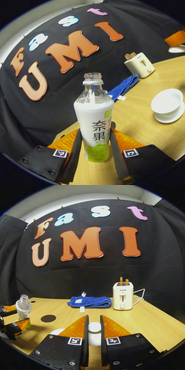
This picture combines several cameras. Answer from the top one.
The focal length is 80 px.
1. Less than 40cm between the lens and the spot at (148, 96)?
yes
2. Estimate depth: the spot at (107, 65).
Looks like 60.4cm.
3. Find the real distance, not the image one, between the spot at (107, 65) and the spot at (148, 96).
About 42.9cm apart.
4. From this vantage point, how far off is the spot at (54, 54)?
Looks like 54.5cm.
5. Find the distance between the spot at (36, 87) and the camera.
Maybe 59.1cm.
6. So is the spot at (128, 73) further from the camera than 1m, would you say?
no
